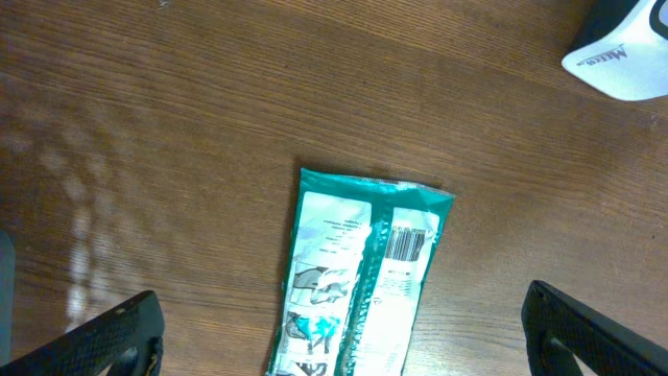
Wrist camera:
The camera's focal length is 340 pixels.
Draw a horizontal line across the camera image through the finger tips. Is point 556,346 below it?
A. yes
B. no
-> A
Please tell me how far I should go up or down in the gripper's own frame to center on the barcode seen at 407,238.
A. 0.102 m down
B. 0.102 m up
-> A
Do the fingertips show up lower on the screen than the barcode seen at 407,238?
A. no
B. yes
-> B
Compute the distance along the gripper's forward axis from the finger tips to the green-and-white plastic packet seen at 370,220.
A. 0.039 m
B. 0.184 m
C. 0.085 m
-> B
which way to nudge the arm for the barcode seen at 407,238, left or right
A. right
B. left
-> A
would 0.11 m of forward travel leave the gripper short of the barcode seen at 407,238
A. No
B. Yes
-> B
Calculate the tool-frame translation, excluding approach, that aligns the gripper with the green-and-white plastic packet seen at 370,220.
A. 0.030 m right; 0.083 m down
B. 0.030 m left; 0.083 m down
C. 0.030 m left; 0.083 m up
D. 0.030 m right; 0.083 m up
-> A
